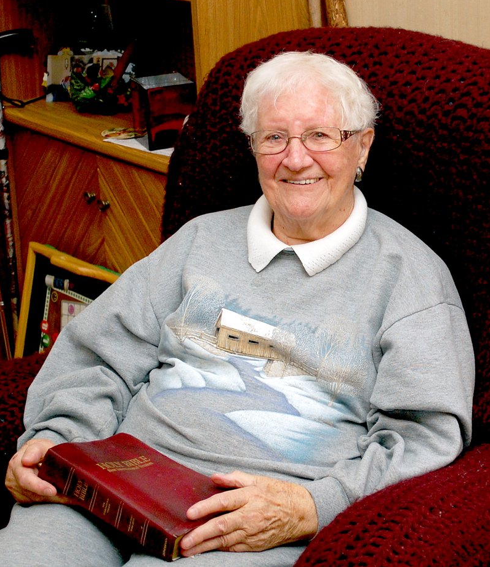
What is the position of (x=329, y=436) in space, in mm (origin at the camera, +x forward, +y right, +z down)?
(1348, 153, 276)

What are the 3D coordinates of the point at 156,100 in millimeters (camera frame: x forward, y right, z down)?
(2117, -252, -519)

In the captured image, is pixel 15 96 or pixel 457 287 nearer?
pixel 457 287

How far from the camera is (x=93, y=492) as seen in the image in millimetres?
1189

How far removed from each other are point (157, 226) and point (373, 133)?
90cm

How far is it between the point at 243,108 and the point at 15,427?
785mm

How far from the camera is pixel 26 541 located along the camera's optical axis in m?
1.21

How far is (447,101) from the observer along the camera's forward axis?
139 centimetres

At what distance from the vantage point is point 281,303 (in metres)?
1.42

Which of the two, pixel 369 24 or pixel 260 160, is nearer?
pixel 260 160

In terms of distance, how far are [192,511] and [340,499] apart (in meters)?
0.26

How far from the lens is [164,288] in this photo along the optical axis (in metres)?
1.54

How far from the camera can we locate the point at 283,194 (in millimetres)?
1440

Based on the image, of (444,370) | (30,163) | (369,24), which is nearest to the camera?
(444,370)

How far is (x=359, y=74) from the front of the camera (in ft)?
4.94

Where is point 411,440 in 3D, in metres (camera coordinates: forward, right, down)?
(1.28, 0.28, 0.27)

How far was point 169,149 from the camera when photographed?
2.17 meters

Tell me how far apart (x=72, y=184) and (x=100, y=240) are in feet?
0.70

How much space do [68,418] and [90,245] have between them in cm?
110

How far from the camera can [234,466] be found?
4.35 feet

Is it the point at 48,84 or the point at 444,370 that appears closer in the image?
the point at 444,370

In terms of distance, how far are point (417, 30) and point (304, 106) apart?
0.64 meters

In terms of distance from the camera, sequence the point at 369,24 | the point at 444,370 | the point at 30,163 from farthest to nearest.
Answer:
the point at 30,163 > the point at 369,24 > the point at 444,370
